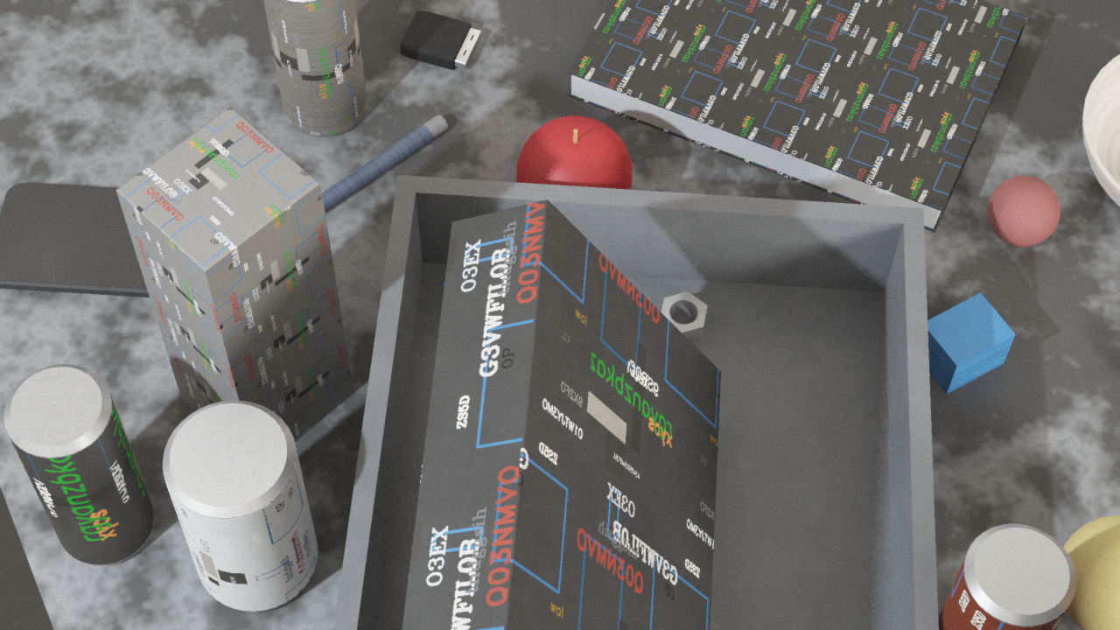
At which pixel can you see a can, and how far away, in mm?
(241, 504), 944 mm

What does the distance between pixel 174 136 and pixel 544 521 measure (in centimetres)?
46.3

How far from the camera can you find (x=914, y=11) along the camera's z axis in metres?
1.244

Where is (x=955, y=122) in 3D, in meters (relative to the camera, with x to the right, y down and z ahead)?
(0.244, -0.119, 1.197)

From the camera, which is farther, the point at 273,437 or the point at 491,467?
the point at 273,437

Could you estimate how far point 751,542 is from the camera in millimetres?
1067

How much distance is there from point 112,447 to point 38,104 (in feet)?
1.114

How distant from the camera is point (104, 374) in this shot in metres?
1.123

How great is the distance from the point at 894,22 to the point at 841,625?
0.411 metres

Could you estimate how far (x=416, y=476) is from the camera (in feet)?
3.563

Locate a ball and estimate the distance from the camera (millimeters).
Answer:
(1023, 211), 1144 millimeters

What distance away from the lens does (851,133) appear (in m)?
1.192

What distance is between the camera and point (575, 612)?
0.881 m

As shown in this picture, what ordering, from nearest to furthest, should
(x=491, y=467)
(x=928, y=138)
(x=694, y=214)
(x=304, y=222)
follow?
(x=491, y=467), (x=304, y=222), (x=694, y=214), (x=928, y=138)

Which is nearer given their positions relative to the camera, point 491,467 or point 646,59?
point 491,467

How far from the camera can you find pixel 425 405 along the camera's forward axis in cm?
111.0

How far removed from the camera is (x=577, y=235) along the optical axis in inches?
37.37

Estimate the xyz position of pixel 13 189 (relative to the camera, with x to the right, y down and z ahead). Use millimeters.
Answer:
(-334, -77, 1181)

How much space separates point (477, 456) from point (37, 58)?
0.528 m
